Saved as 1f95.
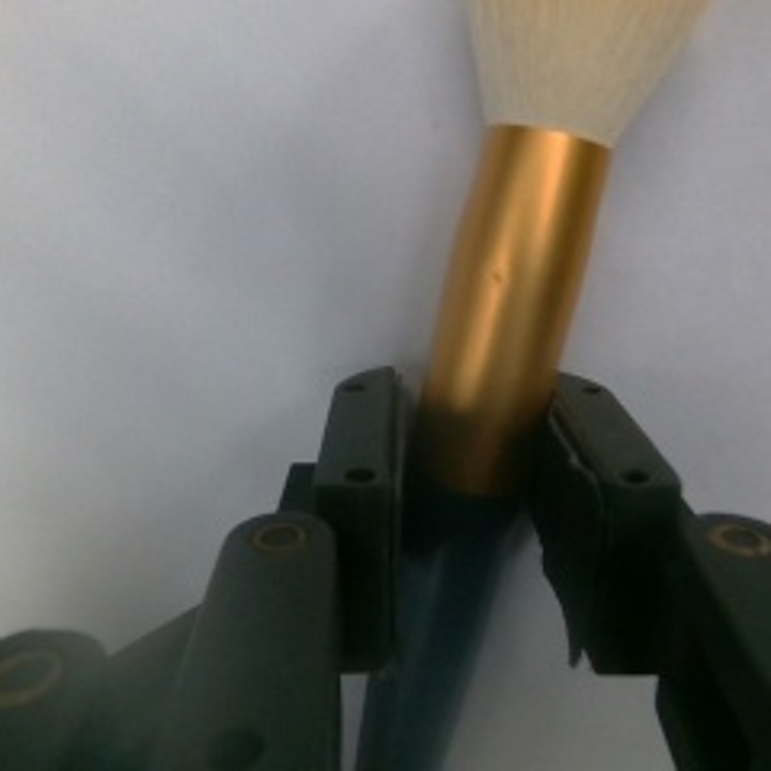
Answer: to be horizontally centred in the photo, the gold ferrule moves left.
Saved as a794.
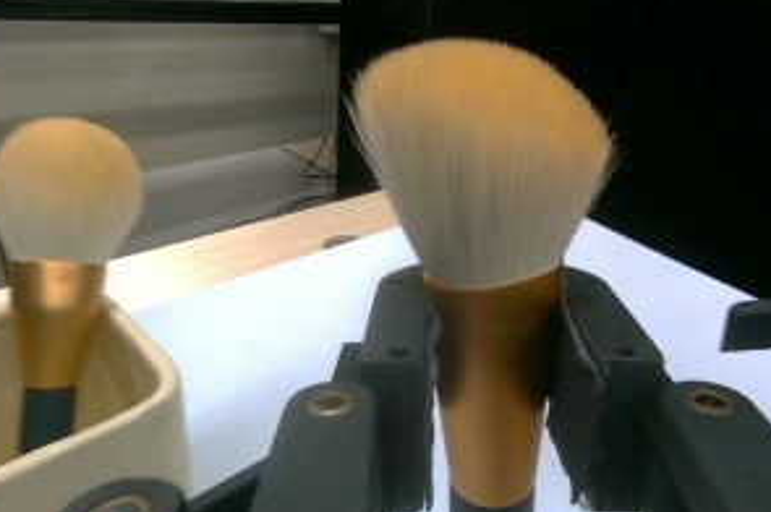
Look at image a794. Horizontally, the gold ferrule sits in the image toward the left.
